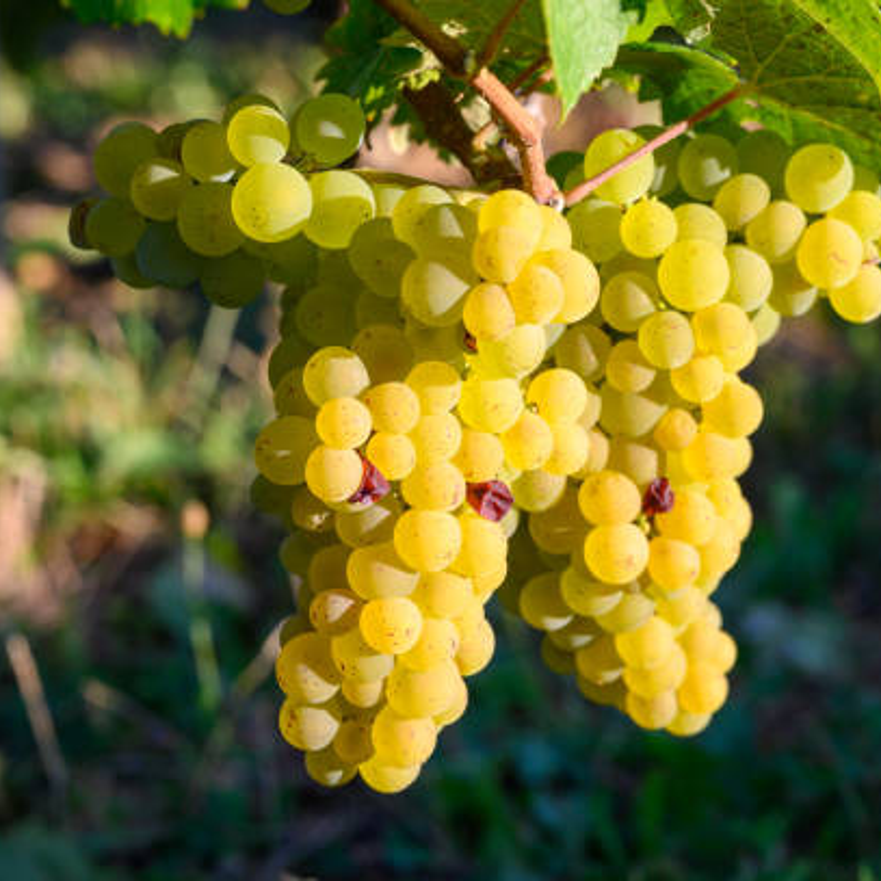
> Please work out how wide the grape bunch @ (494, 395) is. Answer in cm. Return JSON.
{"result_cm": 12.7}
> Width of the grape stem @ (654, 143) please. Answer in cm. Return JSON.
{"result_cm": 0.2}
